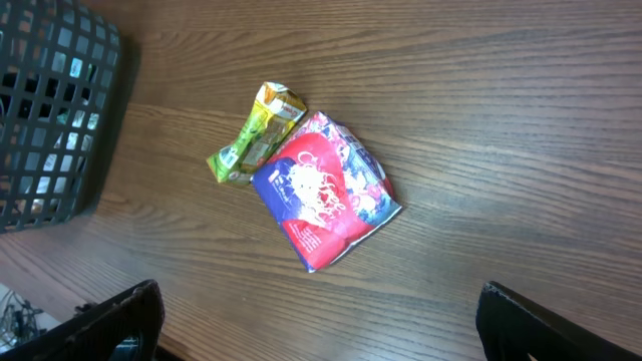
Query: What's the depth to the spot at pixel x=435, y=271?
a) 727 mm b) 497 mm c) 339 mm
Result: c
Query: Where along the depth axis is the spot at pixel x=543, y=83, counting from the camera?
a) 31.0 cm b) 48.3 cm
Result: a
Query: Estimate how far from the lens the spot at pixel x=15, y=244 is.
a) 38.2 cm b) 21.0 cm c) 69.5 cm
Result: c
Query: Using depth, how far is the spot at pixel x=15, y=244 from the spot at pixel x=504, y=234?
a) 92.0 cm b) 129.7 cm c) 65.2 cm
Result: a
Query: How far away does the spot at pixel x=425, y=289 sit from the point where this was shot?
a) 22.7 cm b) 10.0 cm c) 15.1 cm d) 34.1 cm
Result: d
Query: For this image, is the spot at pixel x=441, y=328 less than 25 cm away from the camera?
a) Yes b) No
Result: b
